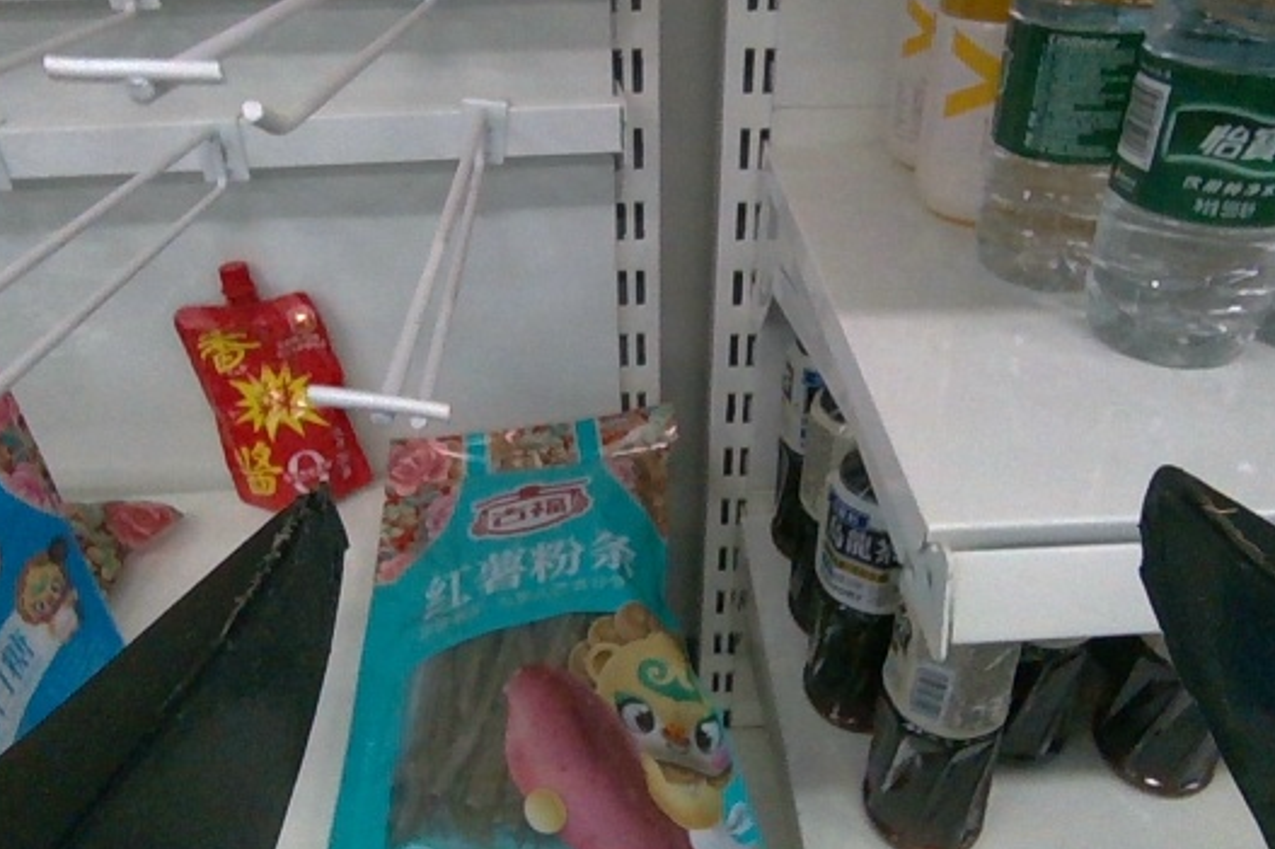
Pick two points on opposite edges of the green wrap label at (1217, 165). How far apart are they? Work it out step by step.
Actual size ≈ 5.3 cm
Opposite edges: (1209, 223), (1232, 72)
Size in pixels = sqrt((1232 - 1209)^2 + (223 - 72)^2) = 153 px
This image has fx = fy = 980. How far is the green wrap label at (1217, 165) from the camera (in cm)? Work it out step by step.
Distance = focal length * actual size / size in pixels = 980 * 5.3 / 153 = 33.9 cm
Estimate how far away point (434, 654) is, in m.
0.518
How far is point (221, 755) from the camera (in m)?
0.075
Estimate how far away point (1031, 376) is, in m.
0.376
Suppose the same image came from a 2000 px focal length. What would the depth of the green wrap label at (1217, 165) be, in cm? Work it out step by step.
Distance = focal length * actual size / size in pixels = 2000 * 5.3 / 153 = 69.3 cm
